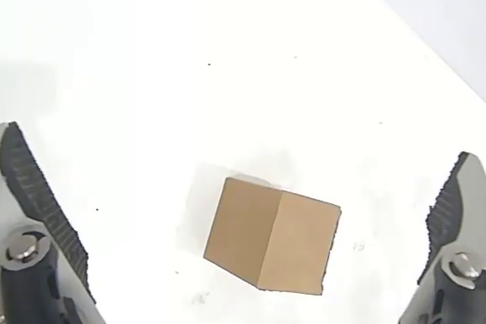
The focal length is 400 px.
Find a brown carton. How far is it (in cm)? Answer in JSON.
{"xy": [271, 238], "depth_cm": 31.5}
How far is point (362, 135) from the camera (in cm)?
51.3
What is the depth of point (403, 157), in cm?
57.7
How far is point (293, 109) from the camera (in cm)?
43.5
